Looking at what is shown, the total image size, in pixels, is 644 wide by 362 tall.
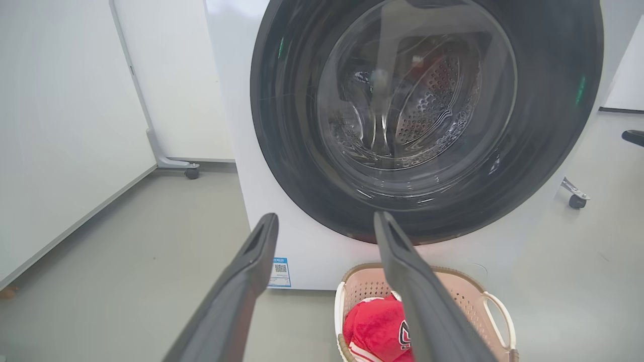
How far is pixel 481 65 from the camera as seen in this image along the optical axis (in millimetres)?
333

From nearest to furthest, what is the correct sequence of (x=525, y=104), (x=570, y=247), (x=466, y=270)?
(x=525, y=104) < (x=466, y=270) < (x=570, y=247)

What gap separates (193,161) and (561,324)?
1.330 metres

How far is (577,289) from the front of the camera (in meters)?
0.581

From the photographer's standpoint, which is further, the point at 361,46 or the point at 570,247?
the point at 570,247

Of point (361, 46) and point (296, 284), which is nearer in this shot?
point (361, 46)

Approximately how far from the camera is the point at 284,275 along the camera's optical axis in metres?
0.540

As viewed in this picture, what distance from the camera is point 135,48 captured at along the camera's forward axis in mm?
846

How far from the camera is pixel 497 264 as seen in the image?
494 millimetres

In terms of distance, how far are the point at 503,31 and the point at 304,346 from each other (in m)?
0.603

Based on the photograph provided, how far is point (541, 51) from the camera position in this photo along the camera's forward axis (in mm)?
283

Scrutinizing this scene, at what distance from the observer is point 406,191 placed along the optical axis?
42.5 cm

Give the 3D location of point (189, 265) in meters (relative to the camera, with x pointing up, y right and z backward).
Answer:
(-0.239, -0.355, -0.645)

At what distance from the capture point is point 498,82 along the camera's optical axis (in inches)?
13.13

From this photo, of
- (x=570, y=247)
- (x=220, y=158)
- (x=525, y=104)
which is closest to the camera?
(x=525, y=104)

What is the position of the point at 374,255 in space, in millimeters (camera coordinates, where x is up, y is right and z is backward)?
(-161, 103, -494)

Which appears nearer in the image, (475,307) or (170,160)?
(475,307)

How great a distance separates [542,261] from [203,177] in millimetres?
1245

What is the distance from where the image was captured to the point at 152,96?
942mm

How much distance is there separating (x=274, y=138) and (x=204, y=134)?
0.793 metres

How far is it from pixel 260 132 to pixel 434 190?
0.296 m

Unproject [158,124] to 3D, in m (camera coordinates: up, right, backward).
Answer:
(0.214, -0.686, -1.003)

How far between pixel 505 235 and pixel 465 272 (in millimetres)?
113
